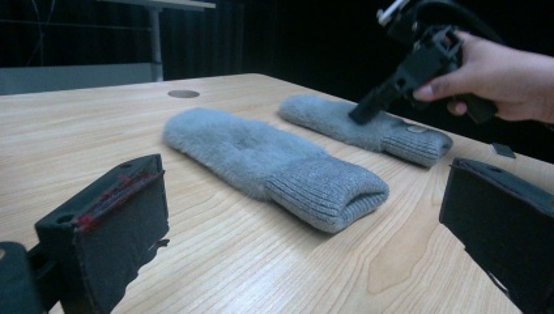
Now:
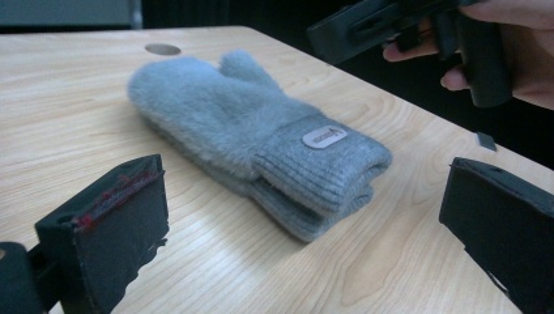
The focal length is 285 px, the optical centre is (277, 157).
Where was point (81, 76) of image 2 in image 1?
[113, 116]
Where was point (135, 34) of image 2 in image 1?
[158, 84]
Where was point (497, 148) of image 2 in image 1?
[516, 156]
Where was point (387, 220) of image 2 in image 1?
[408, 219]
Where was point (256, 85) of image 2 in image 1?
moved
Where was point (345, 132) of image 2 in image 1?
moved
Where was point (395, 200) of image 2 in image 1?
[414, 202]
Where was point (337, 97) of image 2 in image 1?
hidden
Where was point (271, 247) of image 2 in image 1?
[293, 243]
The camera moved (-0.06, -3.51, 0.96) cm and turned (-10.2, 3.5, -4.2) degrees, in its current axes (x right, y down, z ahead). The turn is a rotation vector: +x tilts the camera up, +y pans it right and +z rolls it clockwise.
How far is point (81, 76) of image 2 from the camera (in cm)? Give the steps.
Same point in image 1: (113, 116)
Lens distortion: small
Corrected for the turn = (113, 116) rotated by (10.2, -3.5, 4.2) degrees = (86, 46)
Disparity in y = 46 − 76 = -30 px
Pixels from centre = 46 − 157 = -111 px
Depth = (focal length × move down − pixels from centre × move ahead) / disparity = (285 × (-3.51) − (-111) × 0.96) / (-30) = (-1000.35 − (-106.56)) / (-30) = -893.79 / (-30) = 29.8 cm
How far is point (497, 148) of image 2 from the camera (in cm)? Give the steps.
Same point in image 1: (516, 156)
Lens distortion: small
Corrected for the turn = (516, 156) rotated by (10.2, -3.5, 4.2) degrees = (491, 122)
Disparity in y = 122 − 148 = -26 px
Pixels from centre = 122 − 157 = -35 px
Depth = (focal length × move down − pixels from centre × move ahead) / disparity = (285 × (-3.51) − (-35) × 0.96) / (-26) = (-1000.35 − (-33.6)) / (-26) = -966.75 / (-26) = 37.2 cm
